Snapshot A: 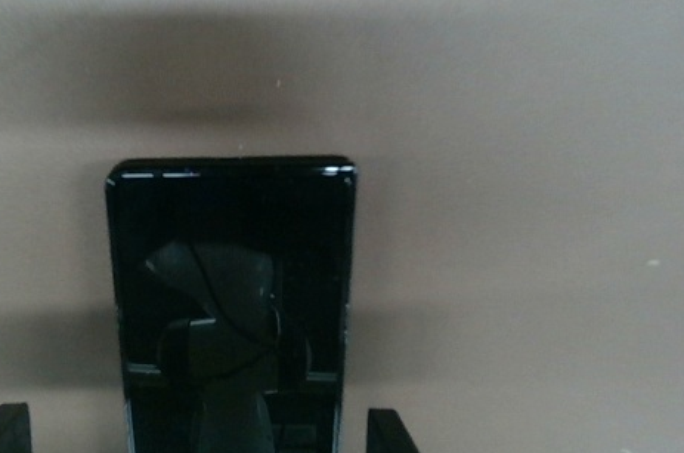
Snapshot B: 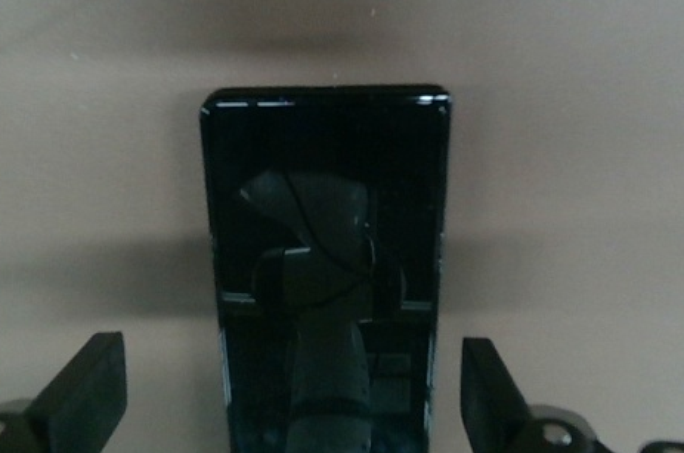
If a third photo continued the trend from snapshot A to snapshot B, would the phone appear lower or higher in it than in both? higher
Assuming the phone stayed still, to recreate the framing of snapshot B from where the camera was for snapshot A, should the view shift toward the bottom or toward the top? toward the bottom
